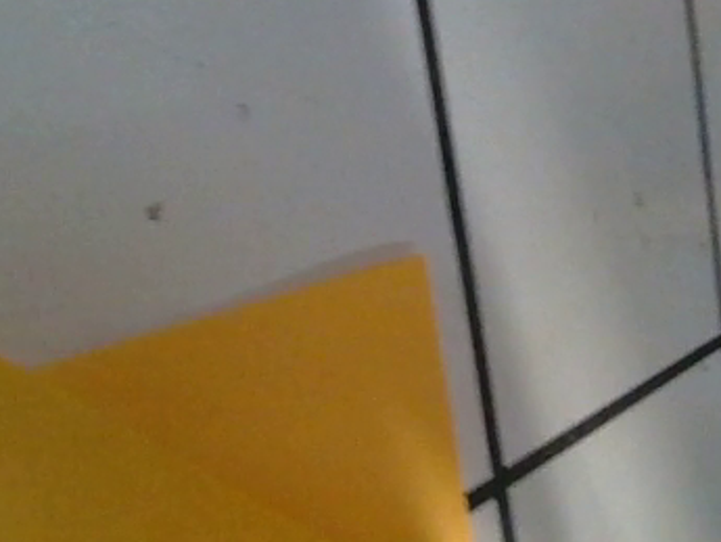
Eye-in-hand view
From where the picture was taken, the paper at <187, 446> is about 3.9 in away.
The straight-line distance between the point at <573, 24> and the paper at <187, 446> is 4.6 in.
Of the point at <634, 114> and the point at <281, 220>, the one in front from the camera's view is the point at <281, 220>.
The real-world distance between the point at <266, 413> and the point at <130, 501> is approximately 1.0 in.
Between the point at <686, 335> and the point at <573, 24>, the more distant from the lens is the point at <686, 335>.
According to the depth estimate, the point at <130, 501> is 3.5 in from the camera.
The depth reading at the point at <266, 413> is 4.3 in.
